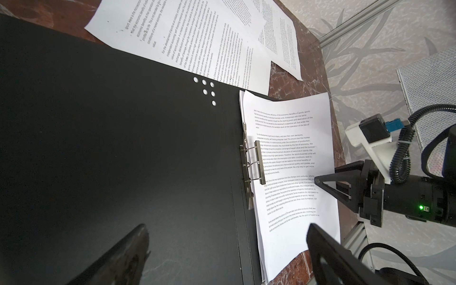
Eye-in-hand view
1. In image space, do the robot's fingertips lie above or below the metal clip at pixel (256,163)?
below
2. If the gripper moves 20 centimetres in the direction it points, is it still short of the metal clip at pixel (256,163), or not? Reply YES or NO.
NO
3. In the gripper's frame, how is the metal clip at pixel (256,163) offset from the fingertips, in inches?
2.0 inches right, then 2.3 inches down, then 6.2 inches forward
